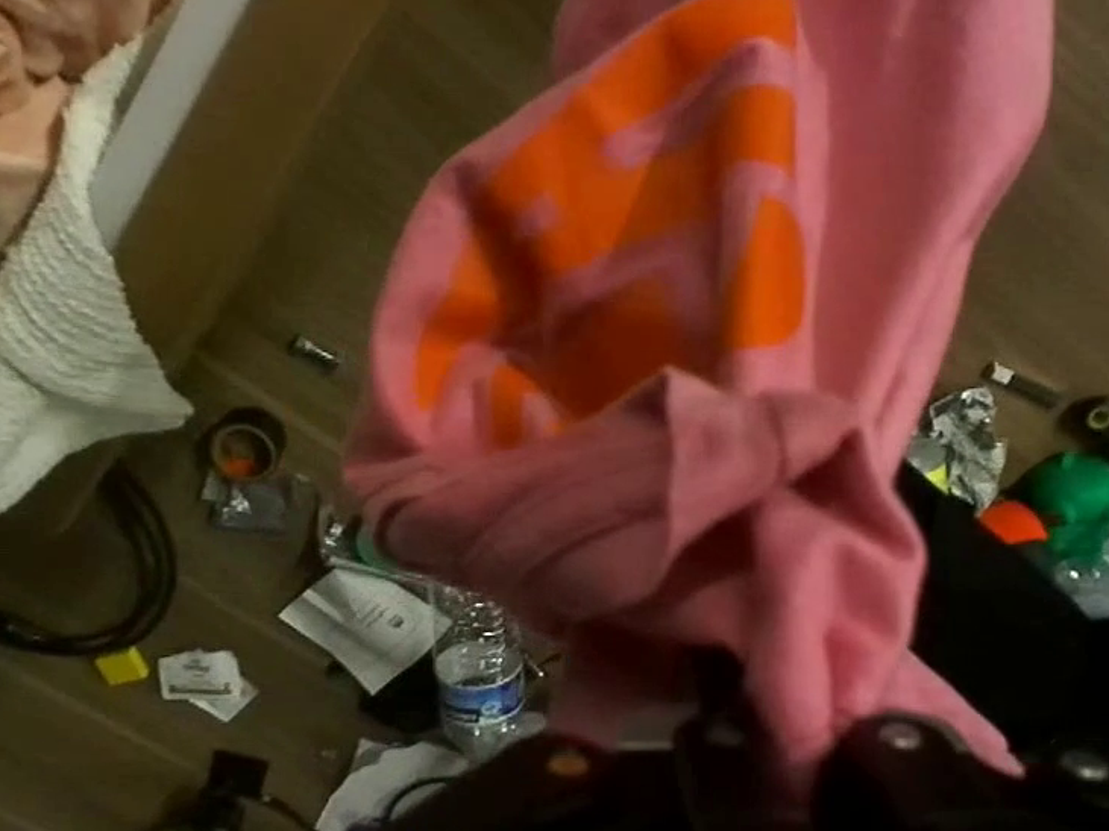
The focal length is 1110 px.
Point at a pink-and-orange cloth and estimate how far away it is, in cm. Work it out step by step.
Pixel: (668, 310)
Edge pixels: (371, 348), (934, 379)
Size in the image = sqrt((934 - 371)^2 + (379 - 348)^2) = 564 px
Actual size: about 7.8 cm
Depth = focal length * actual size / size in the image = 1110 * 7.8 / 564 = 15.4 cm
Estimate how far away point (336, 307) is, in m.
0.742
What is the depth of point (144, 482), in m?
0.821
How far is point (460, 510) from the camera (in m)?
0.145
